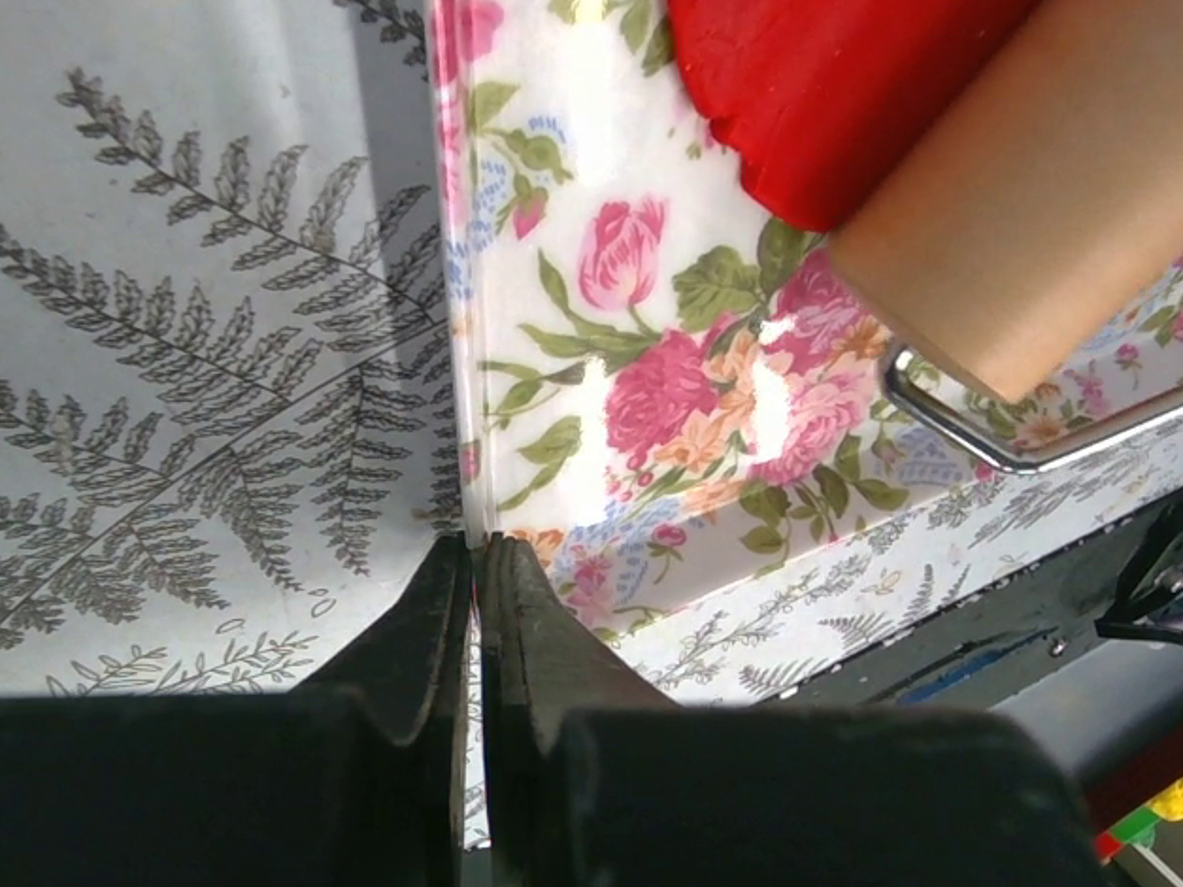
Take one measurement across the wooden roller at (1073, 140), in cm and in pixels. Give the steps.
Real size ≈ 4.3 cm
Opposite edges: (996, 57), (1178, 253)
Apparent size = √((1178 − 996)² + (253 − 57)²) = 267 px
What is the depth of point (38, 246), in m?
0.10
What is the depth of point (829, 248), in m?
0.14
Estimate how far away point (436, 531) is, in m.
0.15
